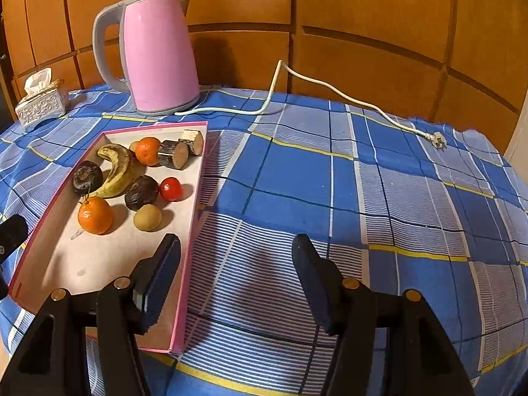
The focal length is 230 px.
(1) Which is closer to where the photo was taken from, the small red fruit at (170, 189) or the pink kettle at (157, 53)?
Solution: small red fruit
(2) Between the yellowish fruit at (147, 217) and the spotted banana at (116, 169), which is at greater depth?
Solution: spotted banana
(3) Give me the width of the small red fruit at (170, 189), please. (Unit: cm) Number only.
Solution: 2.6
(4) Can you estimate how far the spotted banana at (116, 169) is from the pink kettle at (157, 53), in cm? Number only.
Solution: 22.5
